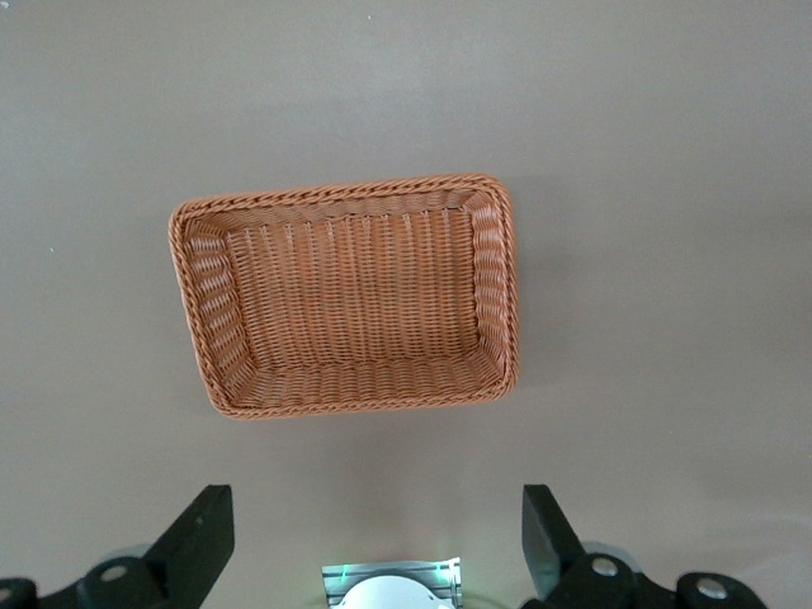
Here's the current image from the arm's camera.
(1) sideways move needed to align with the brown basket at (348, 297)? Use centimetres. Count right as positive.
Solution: -6.1
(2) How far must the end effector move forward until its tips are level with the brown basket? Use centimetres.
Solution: 40.5
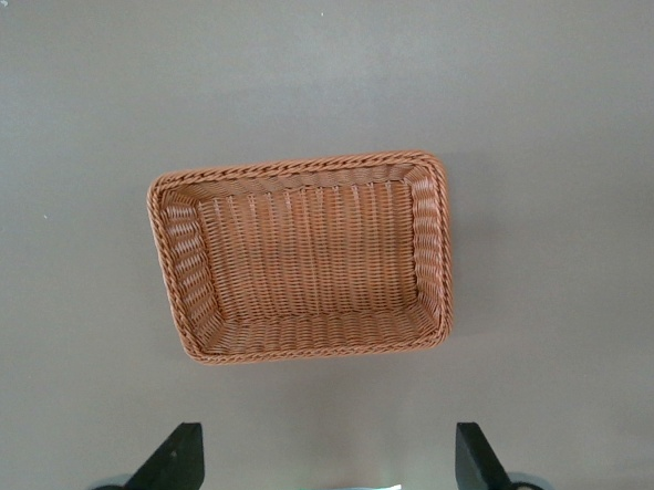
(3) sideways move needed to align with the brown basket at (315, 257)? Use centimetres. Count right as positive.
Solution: -4.5
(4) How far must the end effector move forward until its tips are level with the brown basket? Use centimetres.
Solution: 40.5
